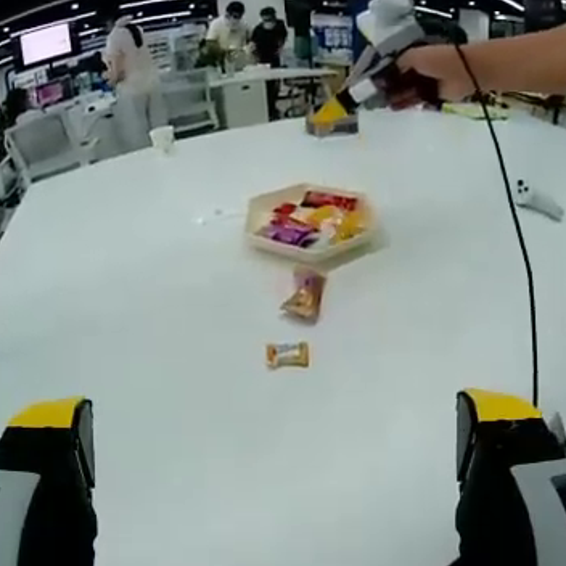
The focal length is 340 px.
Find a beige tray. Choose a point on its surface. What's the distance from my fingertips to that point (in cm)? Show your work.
Where the fingertips would meet: at (261, 372), depth ~ 12.4 cm
Beige tray: at (261, 206), depth ~ 57.2 cm
Forward = object depth - fingertip depth = 57.2 - 12.4 = 44.8 cm
Right of the fingertips ~ -0.9 cm
Down from the fingertips ~ -10.8 cm
Straight-line distance = sqrt(forward**2 + right**2 + down**2) = sqrt(44.8**2 + (-0.9)**2 + (-10.8)**2) = 46.1 cm
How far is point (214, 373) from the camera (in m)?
0.318
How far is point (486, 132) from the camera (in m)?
1.013
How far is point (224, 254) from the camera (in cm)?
49.4
